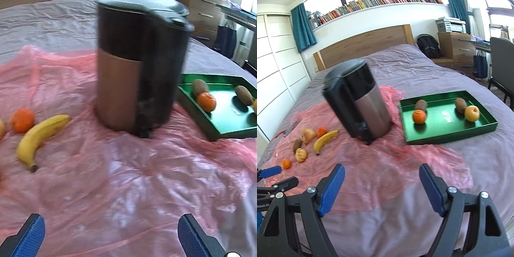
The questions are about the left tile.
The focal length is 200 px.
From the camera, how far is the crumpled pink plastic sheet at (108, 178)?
It's roughly 268 mm from the lens.
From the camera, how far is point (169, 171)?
It's roughly 288 mm from the lens.
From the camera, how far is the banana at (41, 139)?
It's roughly 316 mm from the lens.
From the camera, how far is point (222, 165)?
It's roughly 297 mm from the lens.
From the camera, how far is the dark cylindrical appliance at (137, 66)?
It's roughly 266 mm from the lens.
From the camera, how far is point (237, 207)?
It's roughly 248 mm from the lens.
